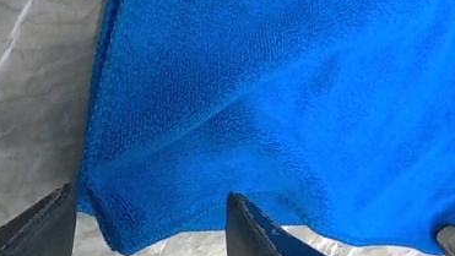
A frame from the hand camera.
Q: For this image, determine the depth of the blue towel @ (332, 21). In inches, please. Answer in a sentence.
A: The range from the camera to the blue towel @ (332, 21) is 7.2 inches.
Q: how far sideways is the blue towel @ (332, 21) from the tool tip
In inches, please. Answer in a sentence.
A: The off-center distance of the blue towel @ (332, 21) from the gripper centerline is 2.7 inches right.
